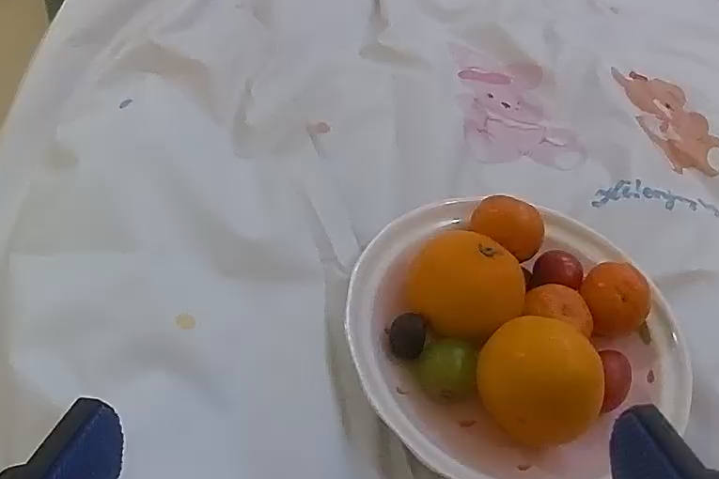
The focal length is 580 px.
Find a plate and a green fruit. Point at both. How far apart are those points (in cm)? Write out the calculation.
Plate: pixel (457, 441), depth: about 26.4 cm
Green fruit: pixel (446, 365), depth: about 27.3 cm
Offset across the image: about 3.6 cm
Depth offset = 27.3 - 26.4 = 0.9 cm
Distance = sqrt(offset across the image^2 + depth offset^2) = sqrt(3.6^2 + 0.9^2) = 3.7 cm
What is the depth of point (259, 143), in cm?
37.1
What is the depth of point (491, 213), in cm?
32.3
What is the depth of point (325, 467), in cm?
24.1
